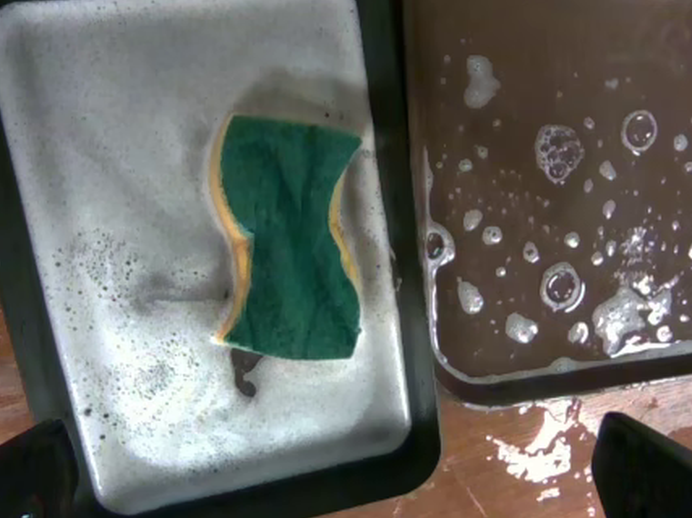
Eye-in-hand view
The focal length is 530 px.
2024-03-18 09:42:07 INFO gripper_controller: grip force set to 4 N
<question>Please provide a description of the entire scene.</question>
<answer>Two dark-rimmed trays rest side by side on a wet, reddish-brown surface. The left tray is covered with a greyish-white foam and has a green and yellow sponge lying in it, while the right tray holds brownish liquid with scattered bubbles. Dark gripper tips are visible at the lower corners of the image.</answer>
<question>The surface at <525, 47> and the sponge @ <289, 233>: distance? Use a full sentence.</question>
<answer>The estimated distance from the sponge @ <289, 233> to the surface at <525, 47> is 166 millimetres.</answer>
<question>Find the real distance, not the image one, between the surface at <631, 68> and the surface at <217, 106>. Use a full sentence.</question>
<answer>The surface at <631, 68> and the surface at <217, 106> are 235 millimetres apart.</answer>
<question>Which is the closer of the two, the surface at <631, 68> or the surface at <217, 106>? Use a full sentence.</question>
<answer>Depth-wise, of the surface at <631, 68> and the surface at <217, 106>, the nearer is the surface at <217, 106>.</answer>
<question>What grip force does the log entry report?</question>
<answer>4 N</answer>
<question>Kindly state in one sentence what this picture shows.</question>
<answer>The picture shows a green and yellow sponge lying in a foam-covered tray beside another tray of brownish, bubbly liquid.</answer>
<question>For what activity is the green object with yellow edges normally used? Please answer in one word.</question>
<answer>Cleaning</answer>
